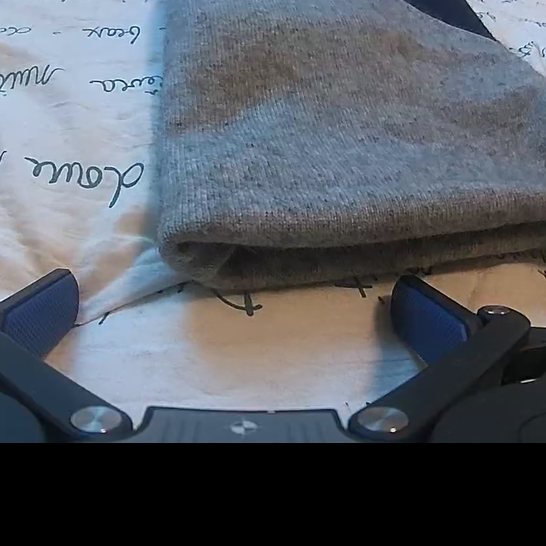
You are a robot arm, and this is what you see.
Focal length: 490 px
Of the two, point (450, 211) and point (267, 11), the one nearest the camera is point (450, 211).
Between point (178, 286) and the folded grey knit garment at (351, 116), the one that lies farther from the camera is the folded grey knit garment at (351, 116).
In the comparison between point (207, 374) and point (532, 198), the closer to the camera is point (207, 374).
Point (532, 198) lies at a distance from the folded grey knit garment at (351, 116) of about 3 in.
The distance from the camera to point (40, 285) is 4 in.
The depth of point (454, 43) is 9 in.
